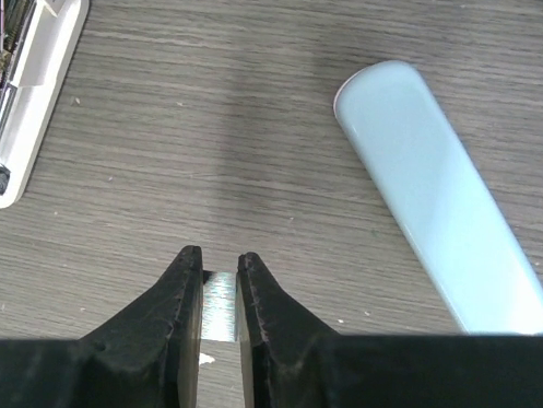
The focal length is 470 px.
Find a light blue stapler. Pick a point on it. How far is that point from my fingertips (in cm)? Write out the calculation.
Where the fingertips would meet: at (219, 261), depth: about 14.9 cm
Light blue stapler: at (444, 198), depth: about 14.3 cm
Forward = object depth - fingertip depth = 14.3 - 14.9 = -0.6 cm
Right of the fingertips: about 6.8 cm
Down from the fingertips: about -2.0 cm
Distance = sqrt(forward^2 + right^2 + down^2) = sqrt((-0.6)^2 + 6.8^2 + (-2.0)^2) = 7.1 cm
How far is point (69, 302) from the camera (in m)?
0.229
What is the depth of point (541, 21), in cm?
16.2
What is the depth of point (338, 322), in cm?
20.8
